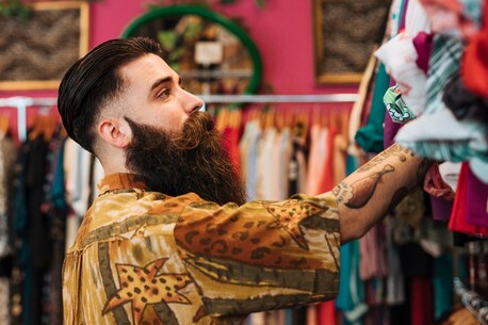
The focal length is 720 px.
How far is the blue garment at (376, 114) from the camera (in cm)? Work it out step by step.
Edge pixels: (379, 63), (372, 153)
Physical size ≈ 26.3 cm
Size in the image = √((379 − 372)² + (153 − 63)²) = 90 px
Depth = focal length × physical size / size in the image = 720 × 26.3 / 90 = 210.4 cm
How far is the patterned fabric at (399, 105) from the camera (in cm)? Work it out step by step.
Edge pixels: (387, 88), (406, 122)
Physical size ≈ 7.8 cm
Size in the image = √((406 − 387)² + (122 − 88)²) = 39 px
Depth = focal length × physical size / size in the image = 720 × 7.8 / 39 = 144.0 cm
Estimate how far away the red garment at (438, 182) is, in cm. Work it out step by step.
Edge pixels: (430, 165), (451, 200)
Physical size ≈ 8.6 cm
Size in the image = √((451 − 430)² + (200 − 165)²) = 41 px
Depth = focal length × physical size / size in the image = 720 × 8.6 / 41 = 151.0 cm
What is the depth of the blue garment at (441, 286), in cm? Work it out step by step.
Edge pixels: (443, 253), (442, 316)
Physical size ≈ 31.4 cm
Size in the image = √((443 − 442)² + (316 − 253)²) = 63 px
Depth = focal length × physical size / size in the image = 720 × 31.4 / 63 = 358.9 cm
